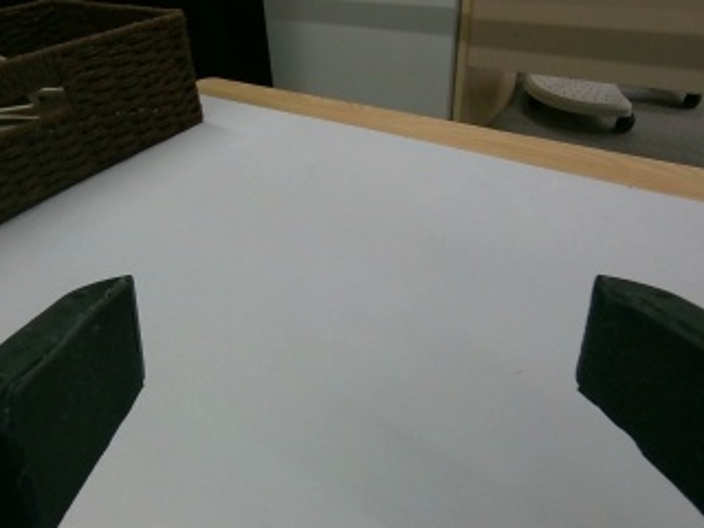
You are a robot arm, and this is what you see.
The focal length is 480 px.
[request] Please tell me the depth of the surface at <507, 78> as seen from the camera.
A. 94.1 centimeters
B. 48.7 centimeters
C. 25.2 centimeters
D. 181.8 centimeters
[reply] D.
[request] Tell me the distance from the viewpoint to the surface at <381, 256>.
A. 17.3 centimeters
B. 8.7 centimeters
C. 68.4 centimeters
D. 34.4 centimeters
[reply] D.
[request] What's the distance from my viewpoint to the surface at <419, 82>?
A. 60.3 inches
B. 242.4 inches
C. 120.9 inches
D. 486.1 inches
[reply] A.
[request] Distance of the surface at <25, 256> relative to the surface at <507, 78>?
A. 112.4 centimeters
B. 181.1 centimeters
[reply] B.
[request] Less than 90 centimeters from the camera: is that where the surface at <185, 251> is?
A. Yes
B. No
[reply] A.
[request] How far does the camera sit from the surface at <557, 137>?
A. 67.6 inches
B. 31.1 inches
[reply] A.
